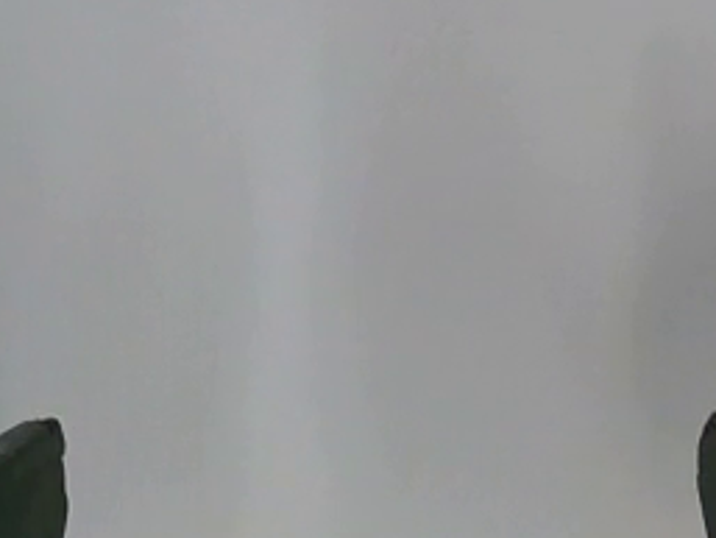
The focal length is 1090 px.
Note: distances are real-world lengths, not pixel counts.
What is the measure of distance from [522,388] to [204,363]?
10.8 cm

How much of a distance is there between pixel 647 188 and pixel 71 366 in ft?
0.684

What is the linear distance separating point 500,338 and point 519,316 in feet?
0.034

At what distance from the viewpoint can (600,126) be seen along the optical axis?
386mm

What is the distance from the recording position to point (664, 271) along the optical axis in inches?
14.60

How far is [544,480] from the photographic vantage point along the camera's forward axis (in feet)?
1.163

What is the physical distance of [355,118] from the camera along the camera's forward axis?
1.286 ft

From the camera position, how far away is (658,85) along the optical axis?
38.9cm

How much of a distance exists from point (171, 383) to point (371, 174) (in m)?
0.100

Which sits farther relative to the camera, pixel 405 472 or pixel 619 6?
pixel 619 6

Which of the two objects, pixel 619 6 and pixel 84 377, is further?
pixel 619 6

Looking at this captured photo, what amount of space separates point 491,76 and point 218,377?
0.474 ft

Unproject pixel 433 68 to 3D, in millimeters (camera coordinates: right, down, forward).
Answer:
(27, -72, 395)

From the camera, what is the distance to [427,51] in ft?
1.305

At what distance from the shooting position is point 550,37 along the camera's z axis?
1.301ft

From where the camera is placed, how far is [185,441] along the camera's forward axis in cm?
36.5

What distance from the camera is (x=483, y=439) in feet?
1.178

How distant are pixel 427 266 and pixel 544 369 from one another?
0.175ft

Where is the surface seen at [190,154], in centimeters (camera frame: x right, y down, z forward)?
(-5.9, -4.0, 39.2)

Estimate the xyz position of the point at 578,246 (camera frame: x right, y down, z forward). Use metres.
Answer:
(0.076, -0.007, 0.375)
